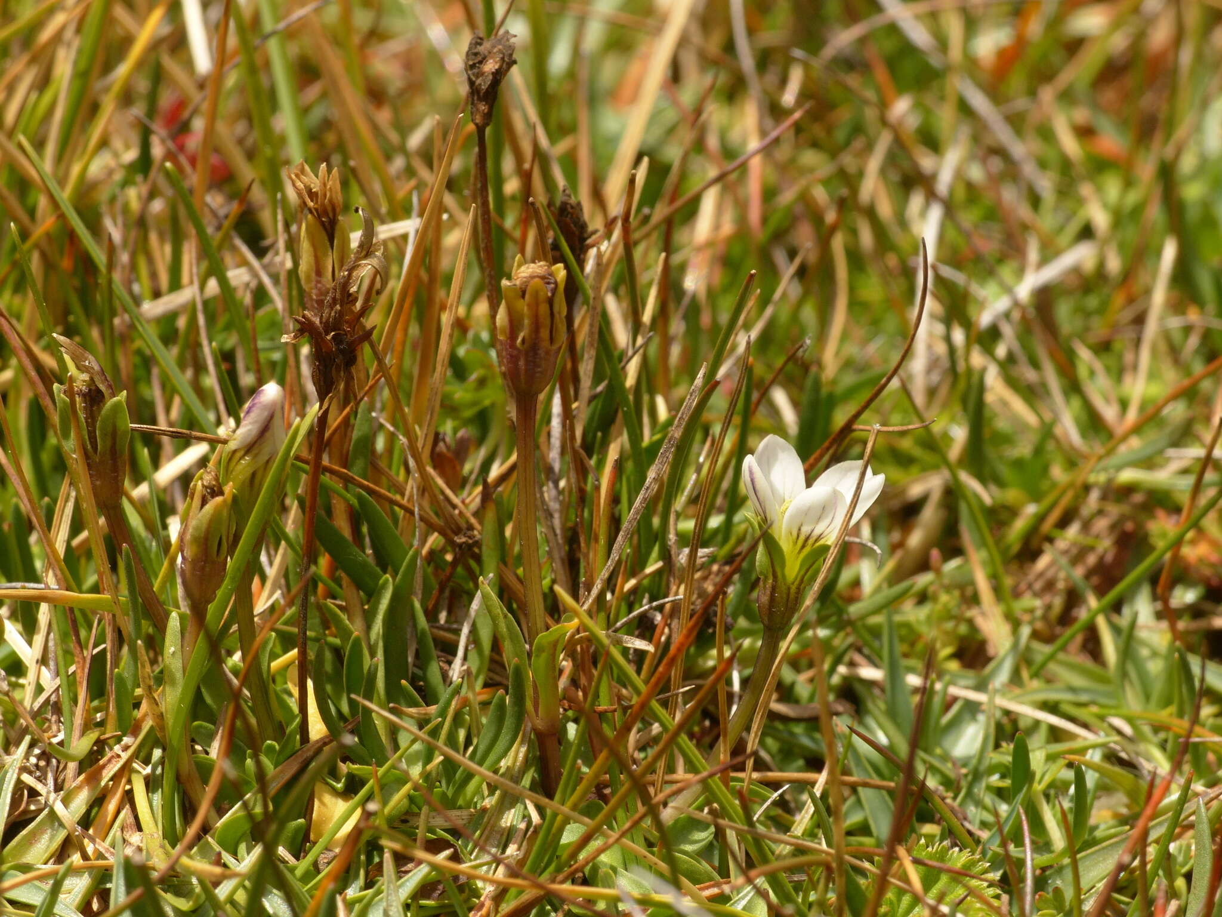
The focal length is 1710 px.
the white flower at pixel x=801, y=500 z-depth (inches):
6.8
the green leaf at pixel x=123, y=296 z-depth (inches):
8.0
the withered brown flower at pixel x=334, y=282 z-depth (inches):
6.9
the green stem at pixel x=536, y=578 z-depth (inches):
7.0
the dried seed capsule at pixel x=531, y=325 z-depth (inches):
6.3
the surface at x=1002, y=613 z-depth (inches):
9.6
